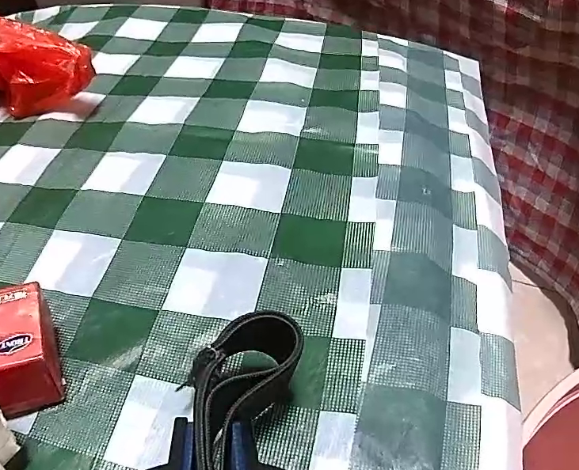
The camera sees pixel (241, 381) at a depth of 122 mm.
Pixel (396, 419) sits 138 mm from the camera.
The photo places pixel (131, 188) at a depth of 211 mm.
